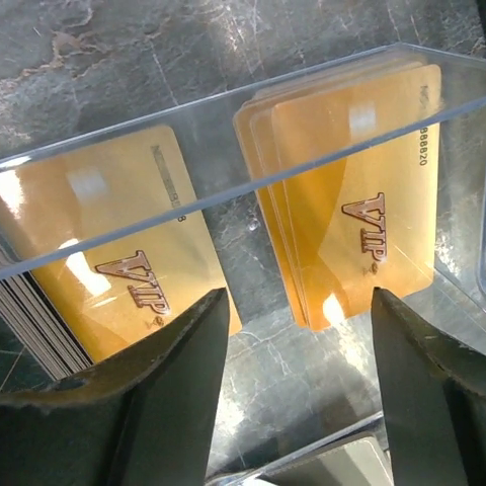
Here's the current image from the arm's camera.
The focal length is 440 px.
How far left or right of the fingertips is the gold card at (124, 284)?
58 millimeters to the left
